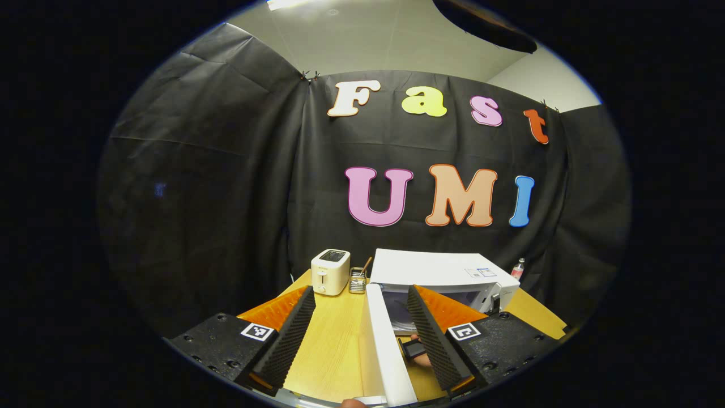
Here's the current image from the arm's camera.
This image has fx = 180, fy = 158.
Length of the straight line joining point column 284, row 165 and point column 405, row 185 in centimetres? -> 59.0 centimetres.
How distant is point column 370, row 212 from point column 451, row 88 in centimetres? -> 90.4 centimetres.
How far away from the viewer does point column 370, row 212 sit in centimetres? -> 83.4 centimetres.
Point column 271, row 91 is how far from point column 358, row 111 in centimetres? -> 46.9 centimetres.
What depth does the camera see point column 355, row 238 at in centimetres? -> 85.4 centimetres.
